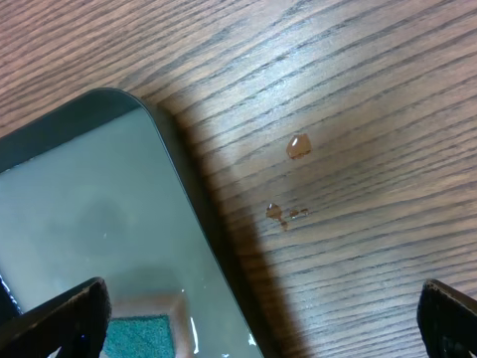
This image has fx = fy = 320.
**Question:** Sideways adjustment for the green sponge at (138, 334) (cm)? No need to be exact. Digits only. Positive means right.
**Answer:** -8

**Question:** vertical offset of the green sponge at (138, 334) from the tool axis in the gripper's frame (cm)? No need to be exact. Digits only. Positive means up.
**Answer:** -10

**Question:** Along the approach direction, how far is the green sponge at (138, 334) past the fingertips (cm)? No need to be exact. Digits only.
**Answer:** 6

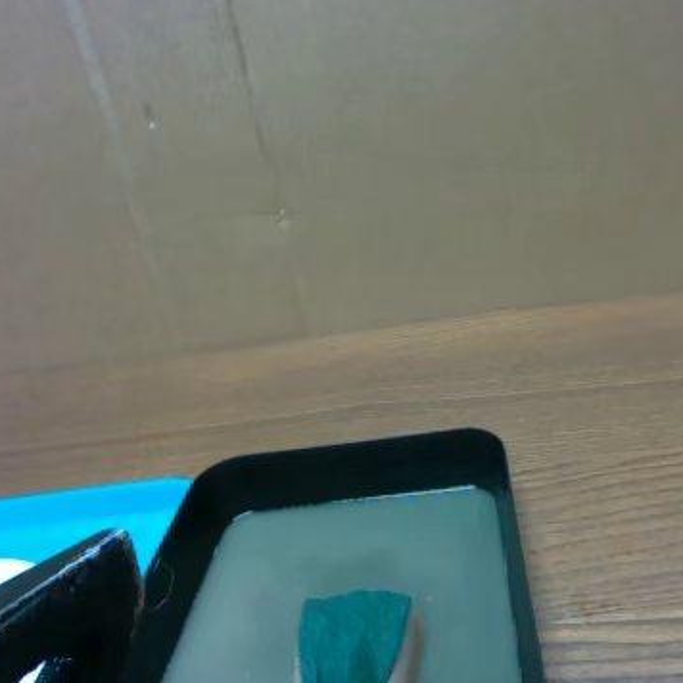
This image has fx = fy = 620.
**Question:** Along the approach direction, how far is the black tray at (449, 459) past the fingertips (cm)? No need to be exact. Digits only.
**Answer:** 24

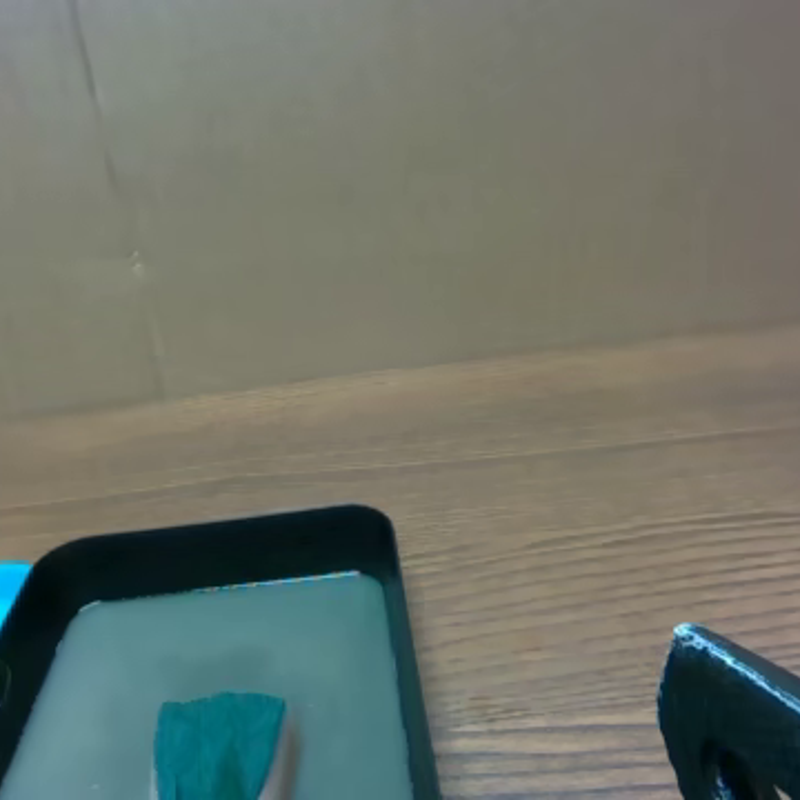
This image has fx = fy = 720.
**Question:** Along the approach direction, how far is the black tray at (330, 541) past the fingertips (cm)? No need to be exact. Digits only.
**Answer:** 24

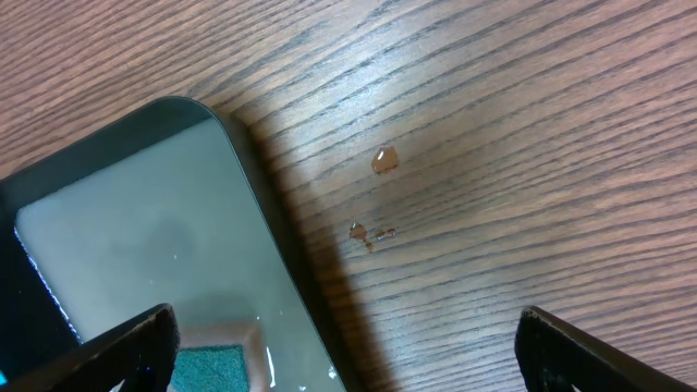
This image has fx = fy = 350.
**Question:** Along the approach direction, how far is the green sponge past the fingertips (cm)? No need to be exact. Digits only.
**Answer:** 6

